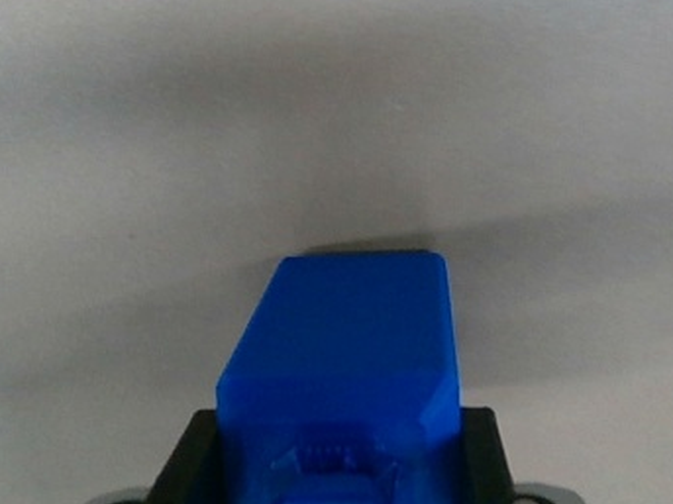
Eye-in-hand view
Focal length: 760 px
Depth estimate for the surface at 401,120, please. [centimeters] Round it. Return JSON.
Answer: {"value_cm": 20}
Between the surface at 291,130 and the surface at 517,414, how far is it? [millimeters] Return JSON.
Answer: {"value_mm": 108}
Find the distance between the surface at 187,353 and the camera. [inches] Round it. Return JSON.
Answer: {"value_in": 9}
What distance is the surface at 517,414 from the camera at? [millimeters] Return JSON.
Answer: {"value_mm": 229}
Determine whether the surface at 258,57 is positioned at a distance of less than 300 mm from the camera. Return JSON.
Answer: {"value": true}
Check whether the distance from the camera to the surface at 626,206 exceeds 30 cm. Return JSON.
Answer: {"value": false}
